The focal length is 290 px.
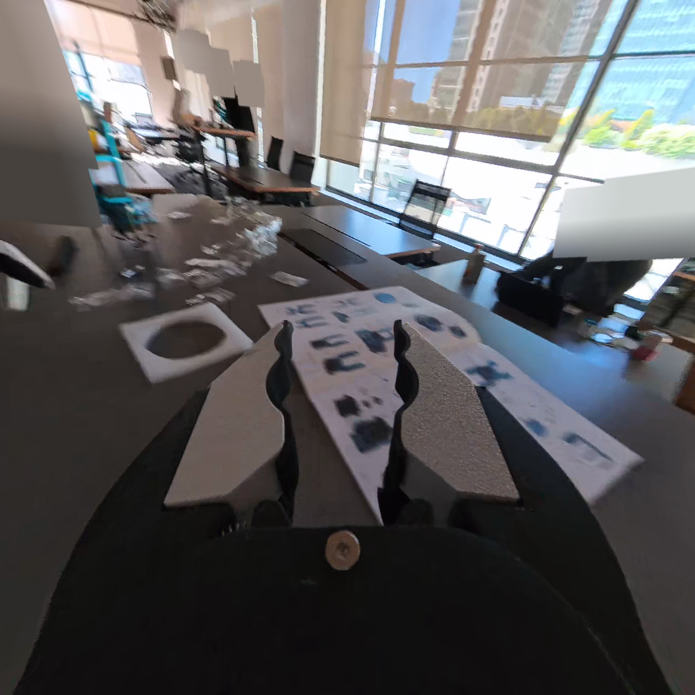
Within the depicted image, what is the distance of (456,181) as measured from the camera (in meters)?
3.516

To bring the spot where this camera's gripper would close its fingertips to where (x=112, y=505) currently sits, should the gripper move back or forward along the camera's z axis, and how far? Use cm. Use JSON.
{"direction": "back", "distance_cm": 9.2}

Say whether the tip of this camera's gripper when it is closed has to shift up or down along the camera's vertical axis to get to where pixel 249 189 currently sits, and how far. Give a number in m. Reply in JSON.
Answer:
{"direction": "up", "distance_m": 1.428}

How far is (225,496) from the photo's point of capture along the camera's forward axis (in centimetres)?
6.2

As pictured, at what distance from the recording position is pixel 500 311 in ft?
4.770

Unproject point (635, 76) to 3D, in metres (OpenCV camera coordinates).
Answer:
(2.192, -2.062, 2.216)

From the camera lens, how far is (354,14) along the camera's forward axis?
3.708 m

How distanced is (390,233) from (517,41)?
2298mm

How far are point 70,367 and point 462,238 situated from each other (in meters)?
4.006

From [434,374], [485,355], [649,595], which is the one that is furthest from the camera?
[485,355]

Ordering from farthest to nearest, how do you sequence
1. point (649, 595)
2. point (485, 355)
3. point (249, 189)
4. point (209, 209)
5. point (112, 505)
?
1. point (249, 189)
2. point (209, 209)
3. point (485, 355)
4. point (649, 595)
5. point (112, 505)

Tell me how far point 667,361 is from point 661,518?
1.479 meters

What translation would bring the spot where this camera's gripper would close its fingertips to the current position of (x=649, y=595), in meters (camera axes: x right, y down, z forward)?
(0.216, 0.189, 0.054)

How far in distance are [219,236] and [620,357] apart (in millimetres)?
1574

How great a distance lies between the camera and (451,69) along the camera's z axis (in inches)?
124.27

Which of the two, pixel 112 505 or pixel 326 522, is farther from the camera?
pixel 326 522

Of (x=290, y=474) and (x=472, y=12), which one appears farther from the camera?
(x=472, y=12)

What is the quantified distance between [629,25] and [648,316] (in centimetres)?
216.7

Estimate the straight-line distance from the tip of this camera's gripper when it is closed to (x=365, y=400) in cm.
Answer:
18.6

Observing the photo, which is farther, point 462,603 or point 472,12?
point 472,12

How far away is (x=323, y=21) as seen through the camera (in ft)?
13.151

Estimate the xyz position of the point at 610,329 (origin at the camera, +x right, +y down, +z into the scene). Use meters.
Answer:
(1.290, -0.086, 1.433)

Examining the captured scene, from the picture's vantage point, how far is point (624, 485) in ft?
0.906

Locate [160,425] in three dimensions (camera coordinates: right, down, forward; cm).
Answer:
(-17.4, 7.2, 27.1)

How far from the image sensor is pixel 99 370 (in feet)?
1.035

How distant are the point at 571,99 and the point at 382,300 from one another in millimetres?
3434

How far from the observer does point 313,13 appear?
4.018 metres
